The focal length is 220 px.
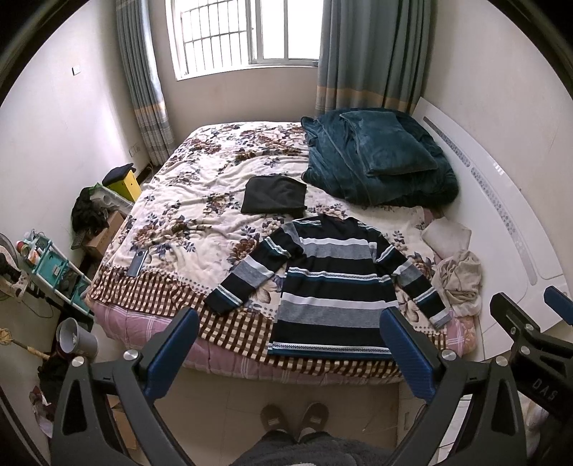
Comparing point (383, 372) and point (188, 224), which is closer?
point (383, 372)

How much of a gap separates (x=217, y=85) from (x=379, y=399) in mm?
2490

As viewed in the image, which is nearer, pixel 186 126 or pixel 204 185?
pixel 204 185

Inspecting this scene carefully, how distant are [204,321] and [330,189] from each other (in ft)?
2.584

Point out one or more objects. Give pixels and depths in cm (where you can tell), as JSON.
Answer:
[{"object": "striped sweater", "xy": [333, 287], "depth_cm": 72.7}, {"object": "phone", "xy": [136, 264], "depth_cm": 79.0}, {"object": "white headboard", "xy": [501, 201]}, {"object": "folded black garment", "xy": [273, 196], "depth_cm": 97.5}]

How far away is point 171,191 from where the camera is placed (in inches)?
42.57

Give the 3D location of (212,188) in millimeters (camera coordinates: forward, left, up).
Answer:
(1063, 374, 283)

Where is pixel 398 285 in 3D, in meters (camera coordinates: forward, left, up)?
(0.729, -0.426, -0.160)

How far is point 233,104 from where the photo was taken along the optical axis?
163.7 cm

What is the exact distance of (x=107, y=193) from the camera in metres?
1.260

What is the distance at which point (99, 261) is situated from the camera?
1242mm

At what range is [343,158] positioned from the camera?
1.006 m

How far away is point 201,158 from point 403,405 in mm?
1825

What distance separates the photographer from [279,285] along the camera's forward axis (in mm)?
744

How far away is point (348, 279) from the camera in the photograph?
74.3cm

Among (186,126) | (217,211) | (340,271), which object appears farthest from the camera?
(186,126)

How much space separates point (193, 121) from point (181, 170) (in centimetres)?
97.4

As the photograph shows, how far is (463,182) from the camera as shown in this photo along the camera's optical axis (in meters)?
0.809
